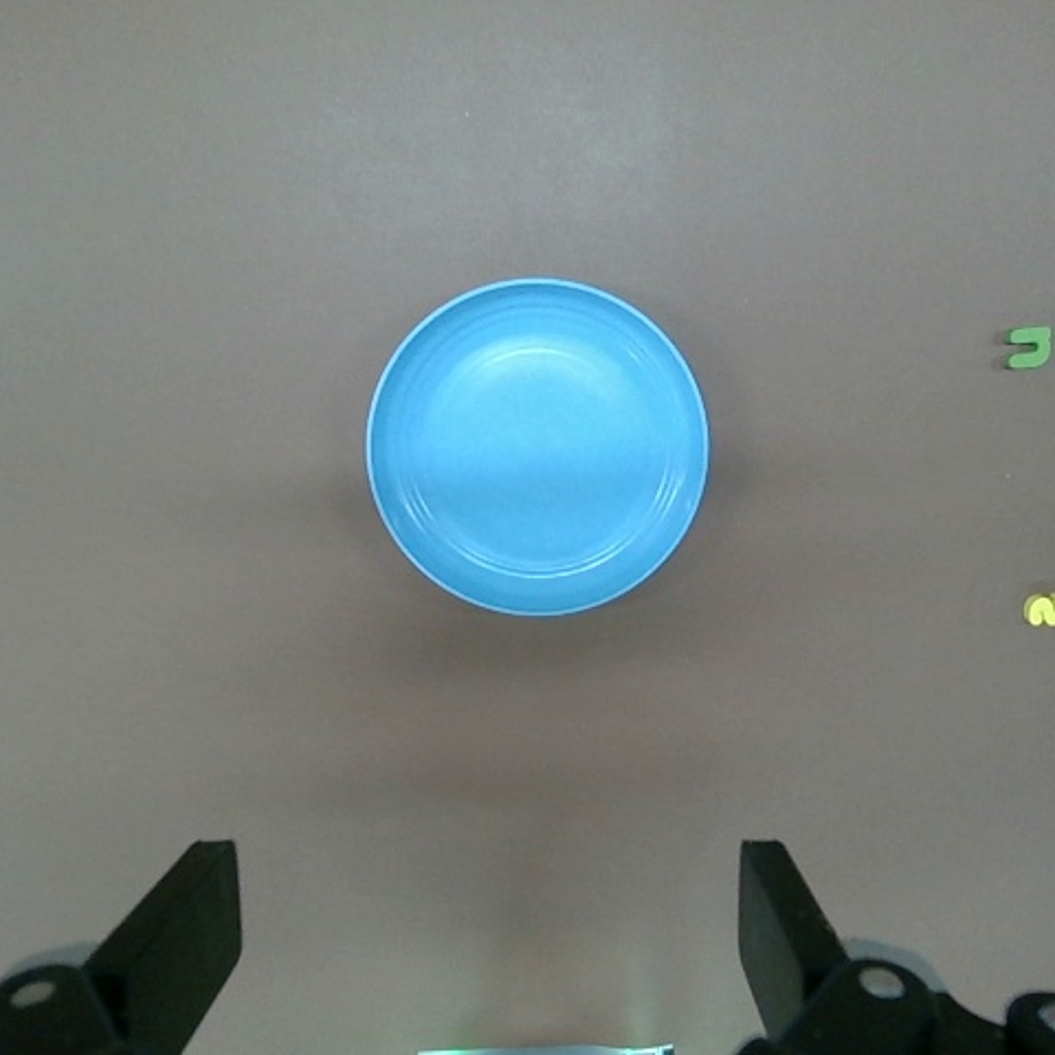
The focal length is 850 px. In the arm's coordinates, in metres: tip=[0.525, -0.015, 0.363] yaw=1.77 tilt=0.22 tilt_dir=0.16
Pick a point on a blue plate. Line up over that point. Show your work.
Blue plate: at (535, 423)
Going straight down, the gripper lands at: (531, 459)
Error right in the picture: about 0.003 m
Error up in the picture: about 0.022 m
Picture right, in the arm's axes = (cos(yaw), sin(yaw)) = (cos(1.77), sin(1.77)) = (-0.198, 0.980)
Picture up, in the arm's axes = (-sin(yaw), cos(yaw)) = (-0.980, -0.198)
Move = error right * picture right + error up * picture up = 0.003 * (-0.198, 0.980) + 0.022 * (-0.980, -0.198) = (-0.022, -0.001) m
Target = tip + move = (0.525, -0.015) + (-0.022, -0.001) = (0.503, -0.016) m
Distance to move = sqrt((-0.022)^2 + (-0.001)^2) = 0.022 m
Lined up before moving (within 0.02 m)? 0.022 >= 0.02, so no
